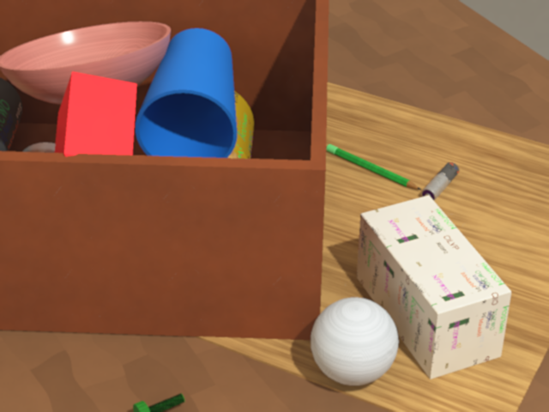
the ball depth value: 93.5cm
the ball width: 6.4cm
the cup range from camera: 109.8cm
